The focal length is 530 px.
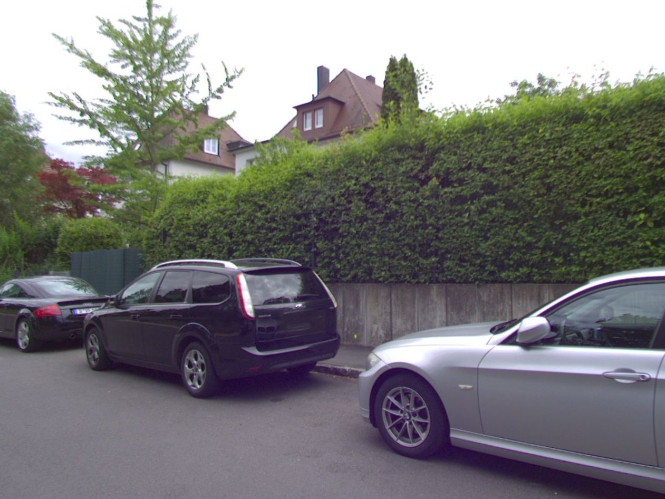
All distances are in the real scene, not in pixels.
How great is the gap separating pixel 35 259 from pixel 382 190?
24151mm

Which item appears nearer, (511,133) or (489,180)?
(511,133)

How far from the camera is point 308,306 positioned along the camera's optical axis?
19.6 feet

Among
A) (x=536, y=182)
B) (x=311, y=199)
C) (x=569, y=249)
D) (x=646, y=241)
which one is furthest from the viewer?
(x=311, y=199)

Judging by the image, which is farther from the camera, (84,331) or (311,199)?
(311,199)

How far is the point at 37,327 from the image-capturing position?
9.42 metres

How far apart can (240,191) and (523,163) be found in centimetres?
615

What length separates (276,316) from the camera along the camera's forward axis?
5.77 metres

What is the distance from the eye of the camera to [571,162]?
6509 millimetres

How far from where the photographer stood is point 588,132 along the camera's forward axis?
652cm

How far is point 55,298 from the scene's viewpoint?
32.3ft

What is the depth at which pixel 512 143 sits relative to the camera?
7.30 meters

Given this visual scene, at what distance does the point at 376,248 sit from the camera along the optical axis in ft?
29.9

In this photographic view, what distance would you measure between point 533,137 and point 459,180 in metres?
1.64

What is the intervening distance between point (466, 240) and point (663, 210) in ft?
9.48

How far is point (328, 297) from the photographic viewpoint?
20.7 feet

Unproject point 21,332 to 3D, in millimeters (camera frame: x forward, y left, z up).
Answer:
(9695, 5613, -1455)

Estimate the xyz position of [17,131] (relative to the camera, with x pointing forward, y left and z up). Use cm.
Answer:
(2394, 1400, 511)

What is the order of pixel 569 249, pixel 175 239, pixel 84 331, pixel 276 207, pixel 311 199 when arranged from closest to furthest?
1. pixel 569 249
2. pixel 84 331
3. pixel 311 199
4. pixel 276 207
5. pixel 175 239

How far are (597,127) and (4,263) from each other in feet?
75.1

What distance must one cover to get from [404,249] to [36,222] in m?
24.6

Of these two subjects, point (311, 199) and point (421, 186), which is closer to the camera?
point (421, 186)

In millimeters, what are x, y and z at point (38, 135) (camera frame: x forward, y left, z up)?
(24760, 13497, 5113)
